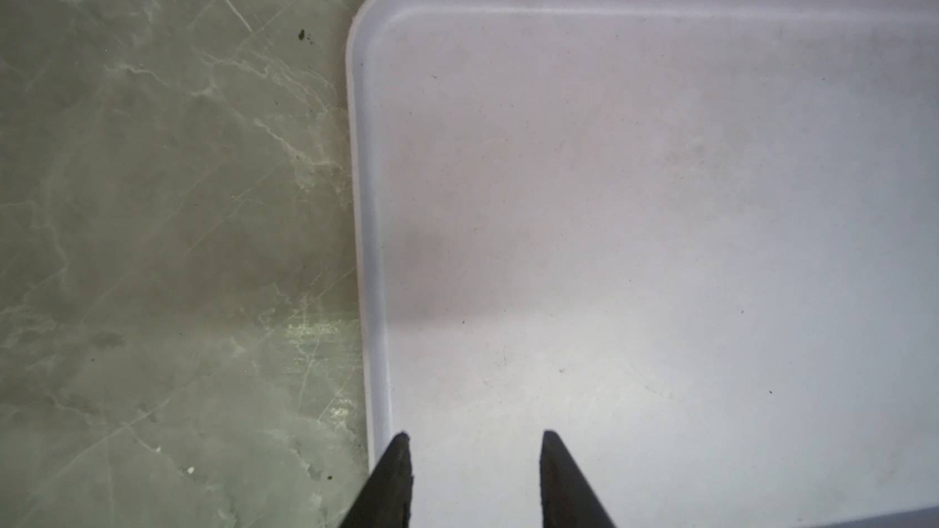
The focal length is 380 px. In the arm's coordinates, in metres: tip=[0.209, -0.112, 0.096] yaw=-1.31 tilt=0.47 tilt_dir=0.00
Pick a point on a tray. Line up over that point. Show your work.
Tray: at (692, 189)
Going straight down, the gripper lands at: (449, 354)
Gap right in the picture ~ 0.121 m
Gap up in the picture ~ 0.073 m
Picture right, in the arm's axes = (cos(yaw), sin(yaw)) = (cos(-1.31), sin(-1.31)) = (0.258, -0.966)
Picture up, in the arm's axes = (-sin(yaw), cos(yaw)) = (0.966, 0.258)
Move = gap right * picture right + gap up * picture up = 0.121 * (0.258, -0.966) + 0.073 * (0.966, 0.258) = (0.102, -0.098) m
New position = tip + move = (0.209, -0.112) + (0.102, -0.098) = (0.311, -0.210) m
Distance to move = sqrt(0.102**2 + (-0.098)**2) = 0.141 m
Lined up before the move (within 0.02 m)? 0.141 >= 0.02, so no
